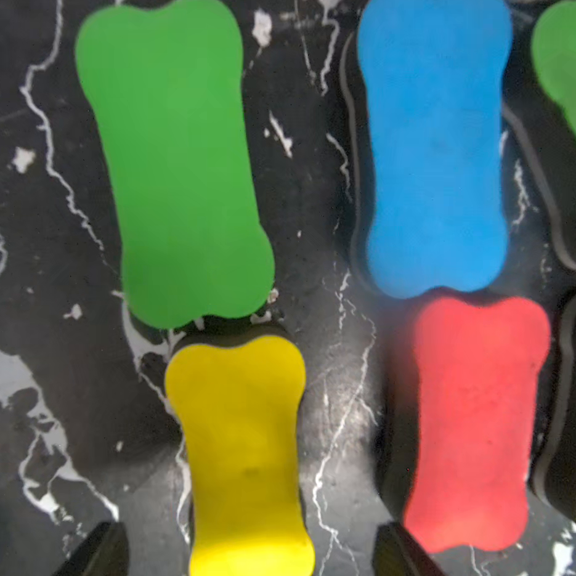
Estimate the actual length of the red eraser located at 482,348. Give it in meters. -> 0.067 m or so.
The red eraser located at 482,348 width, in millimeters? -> About 34 mm.
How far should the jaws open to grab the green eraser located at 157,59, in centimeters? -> That'd be about 3.4 cm.
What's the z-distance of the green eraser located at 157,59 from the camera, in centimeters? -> The camera is 9.7 cm from the green eraser located at 157,59.
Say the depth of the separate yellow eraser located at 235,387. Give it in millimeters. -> I'd estimate 111 mm.
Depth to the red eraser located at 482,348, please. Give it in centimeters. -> Its depth is about 11.3 cm.
